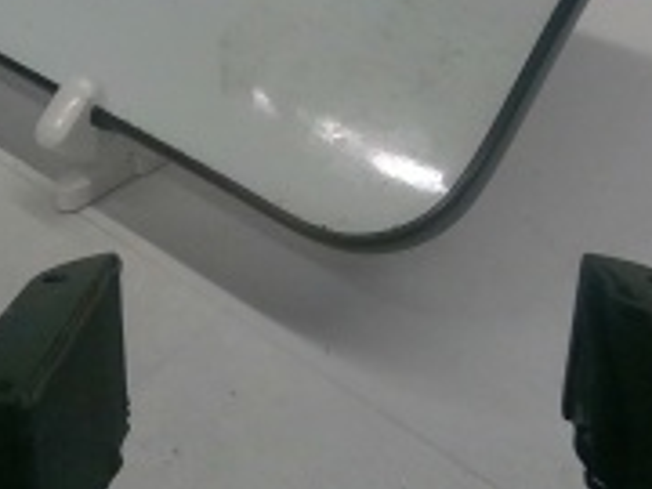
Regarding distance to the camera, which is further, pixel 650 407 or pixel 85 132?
pixel 85 132

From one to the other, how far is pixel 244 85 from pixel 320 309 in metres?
0.06

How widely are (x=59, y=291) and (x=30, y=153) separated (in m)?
0.19

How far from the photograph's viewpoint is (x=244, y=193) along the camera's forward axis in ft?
0.66

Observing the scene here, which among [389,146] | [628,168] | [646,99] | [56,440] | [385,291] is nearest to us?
[56,440]

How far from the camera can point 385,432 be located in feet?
0.61

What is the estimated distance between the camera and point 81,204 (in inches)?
9.26

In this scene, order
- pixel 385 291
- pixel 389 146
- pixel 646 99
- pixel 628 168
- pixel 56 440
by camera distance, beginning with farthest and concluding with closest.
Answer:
pixel 646 99
pixel 628 168
pixel 385 291
pixel 389 146
pixel 56 440

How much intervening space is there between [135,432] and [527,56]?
0.407 ft

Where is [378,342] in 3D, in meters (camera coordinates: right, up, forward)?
(0.013, -0.026, 0.205)

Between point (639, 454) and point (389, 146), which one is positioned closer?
point (639, 454)

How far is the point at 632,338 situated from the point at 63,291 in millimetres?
63

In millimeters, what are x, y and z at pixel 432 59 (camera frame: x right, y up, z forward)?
(25, 43, 188)

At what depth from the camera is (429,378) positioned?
0.20m

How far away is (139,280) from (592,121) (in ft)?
0.56

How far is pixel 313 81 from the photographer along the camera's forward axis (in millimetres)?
199

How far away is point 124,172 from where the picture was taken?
243 millimetres

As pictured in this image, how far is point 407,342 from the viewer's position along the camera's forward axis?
0.21 meters

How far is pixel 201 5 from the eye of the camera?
217 mm

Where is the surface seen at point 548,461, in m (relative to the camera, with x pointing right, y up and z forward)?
(0.051, -0.050, 0.182)

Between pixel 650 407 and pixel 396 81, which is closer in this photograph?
pixel 650 407

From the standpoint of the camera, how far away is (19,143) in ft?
0.86

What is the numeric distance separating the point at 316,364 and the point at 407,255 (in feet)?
0.16
